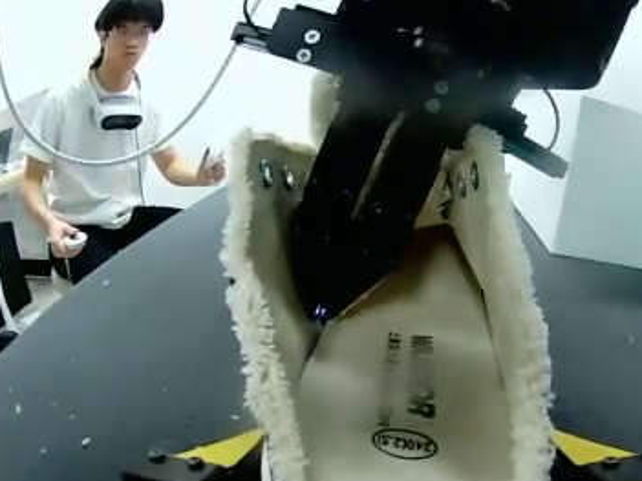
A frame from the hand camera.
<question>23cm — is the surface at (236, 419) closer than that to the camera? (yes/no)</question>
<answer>Yes.</answer>
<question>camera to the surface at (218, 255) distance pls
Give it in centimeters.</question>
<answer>It's 28cm away.</answer>
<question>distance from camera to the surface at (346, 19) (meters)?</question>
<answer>It's roughly 0.11m from the lens.</answer>
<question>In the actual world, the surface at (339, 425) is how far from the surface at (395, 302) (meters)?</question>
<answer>Looks like 0.07m.</answer>
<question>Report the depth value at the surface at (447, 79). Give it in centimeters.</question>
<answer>11cm from the camera.</answer>
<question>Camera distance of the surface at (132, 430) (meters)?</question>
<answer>Depth: 0.13m.</answer>
